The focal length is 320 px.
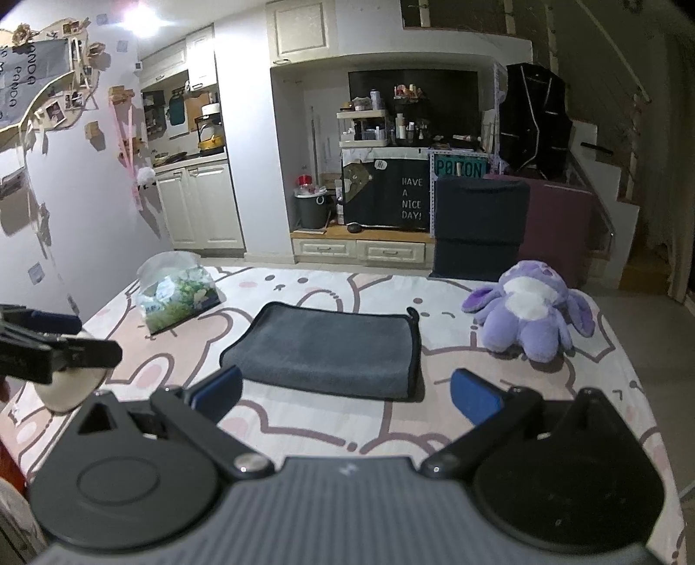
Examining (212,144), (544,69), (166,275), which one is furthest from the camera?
(212,144)

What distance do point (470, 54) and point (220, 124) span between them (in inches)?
76.54

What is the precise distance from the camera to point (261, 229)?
239.4cm

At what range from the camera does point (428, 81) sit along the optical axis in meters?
1.877

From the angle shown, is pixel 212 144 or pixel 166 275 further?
pixel 212 144

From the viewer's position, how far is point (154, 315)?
557 millimetres

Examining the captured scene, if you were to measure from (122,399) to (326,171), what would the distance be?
2.377 metres

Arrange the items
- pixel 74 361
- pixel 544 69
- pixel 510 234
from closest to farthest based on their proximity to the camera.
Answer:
pixel 74 361, pixel 510 234, pixel 544 69

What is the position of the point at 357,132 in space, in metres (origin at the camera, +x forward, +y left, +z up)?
(1.968, -0.069, 1.090)

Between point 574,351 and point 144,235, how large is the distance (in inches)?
56.37

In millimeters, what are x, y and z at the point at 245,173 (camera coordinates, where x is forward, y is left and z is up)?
(2169, 744, 893)

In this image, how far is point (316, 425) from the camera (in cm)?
39.4

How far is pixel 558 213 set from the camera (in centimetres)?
151.6

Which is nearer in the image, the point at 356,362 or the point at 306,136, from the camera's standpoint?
the point at 356,362

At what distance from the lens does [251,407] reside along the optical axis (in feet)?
1.382

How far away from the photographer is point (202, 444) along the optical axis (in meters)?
0.061

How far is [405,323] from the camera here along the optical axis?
1.770 ft

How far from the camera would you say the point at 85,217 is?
0.828m

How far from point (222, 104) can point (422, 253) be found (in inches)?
70.90

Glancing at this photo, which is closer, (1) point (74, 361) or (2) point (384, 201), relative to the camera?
(1) point (74, 361)

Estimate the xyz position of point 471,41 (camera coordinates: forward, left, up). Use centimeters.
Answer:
(132.9, -71.6, 146.5)

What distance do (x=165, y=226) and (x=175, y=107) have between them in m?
2.125

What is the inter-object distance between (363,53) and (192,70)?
52.42 inches
